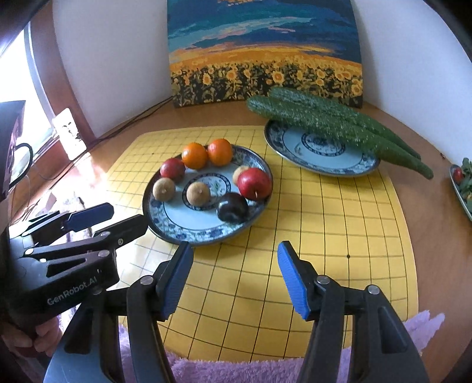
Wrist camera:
(1) Reading the photo row by row from the bottom, which of the orange at (220, 149) or the sunflower painting would you reach first?
Solution: the orange
(2) Does the sunflower painting fall short of being as close to the camera as the small tan fruit at (164, 186)?
Solution: yes
